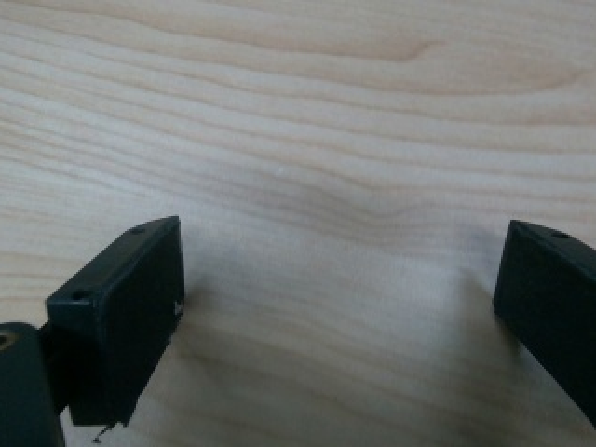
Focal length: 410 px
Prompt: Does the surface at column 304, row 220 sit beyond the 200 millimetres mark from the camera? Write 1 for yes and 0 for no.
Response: 0

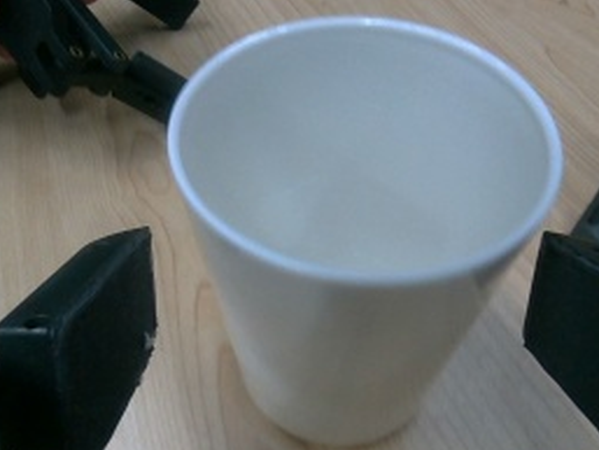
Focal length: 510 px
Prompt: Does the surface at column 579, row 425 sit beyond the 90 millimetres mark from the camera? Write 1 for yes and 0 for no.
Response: 1

